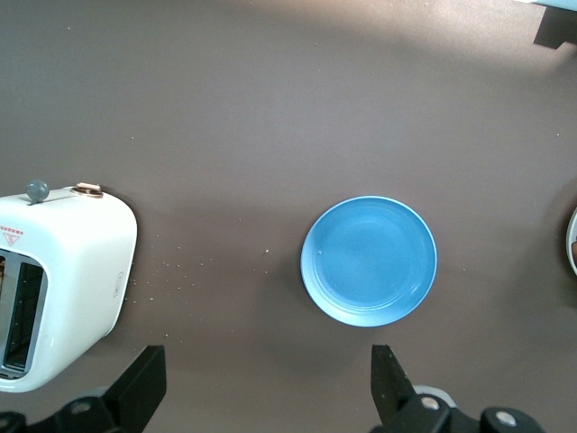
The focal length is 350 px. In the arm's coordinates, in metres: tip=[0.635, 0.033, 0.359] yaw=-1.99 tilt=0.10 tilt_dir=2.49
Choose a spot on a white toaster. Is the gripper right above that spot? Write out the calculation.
White toaster: pixel (62, 280)
Spot straight below the gripper: (290, 215)
Error right in the image ≈ -0.243 m
Error up in the image ≈ -0.038 m
Image right, in the arm's axes = (cos(yaw), sin(yaw)) = (cos(-1.99), sin(-1.99)) = (-0.407, -0.913)
Image up, in the arm's axes = (-sin(yaw), cos(yaw)) = (0.913, -0.407)
Move = error right × image right + error up × image up = -0.243 × (-0.407, -0.913) + (-0.038) × (0.913, -0.407) = (0.064, 0.237) m
Goal = tip + move = (0.635, 0.033) + (0.064, 0.237) = (0.699, 0.270) m
Length of the move = √(0.064² + 0.237²) = 0.245 m
Lined up (within 0.02 m)? 0.245 ≥ 0.02, so no
